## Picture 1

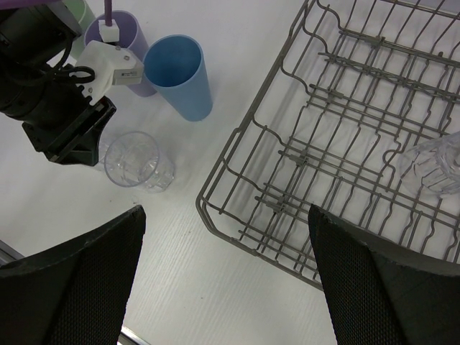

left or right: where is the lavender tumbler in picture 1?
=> Left.
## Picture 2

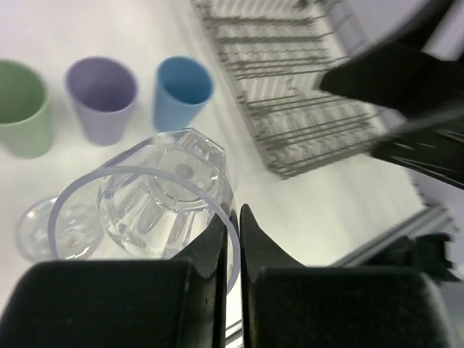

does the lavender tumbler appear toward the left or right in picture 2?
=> Left.
